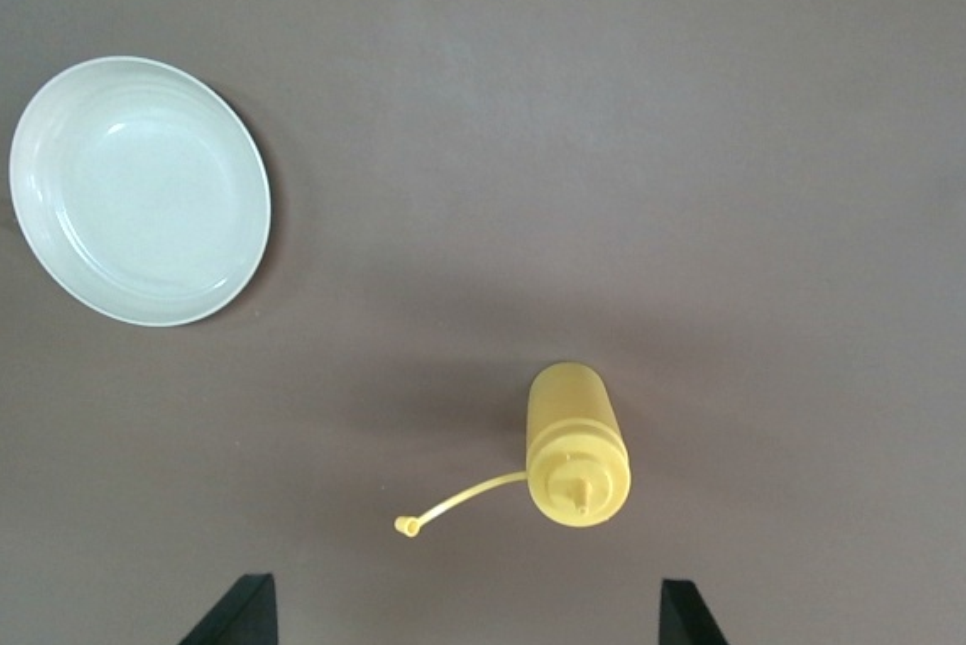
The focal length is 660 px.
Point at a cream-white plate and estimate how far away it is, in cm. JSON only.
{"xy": [137, 180], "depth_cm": 51.0}
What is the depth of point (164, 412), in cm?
56.4
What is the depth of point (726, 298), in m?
0.529
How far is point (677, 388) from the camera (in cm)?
54.9
